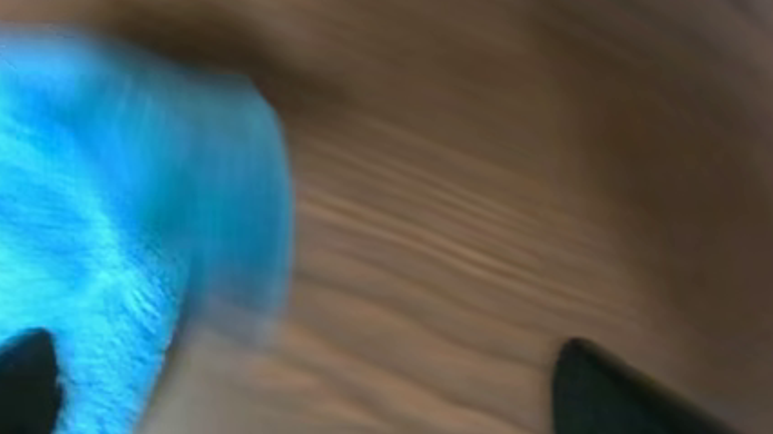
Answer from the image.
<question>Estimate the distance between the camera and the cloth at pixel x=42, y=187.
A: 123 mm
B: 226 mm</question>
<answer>B</answer>
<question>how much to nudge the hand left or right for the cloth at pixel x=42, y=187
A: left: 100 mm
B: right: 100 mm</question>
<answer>A</answer>
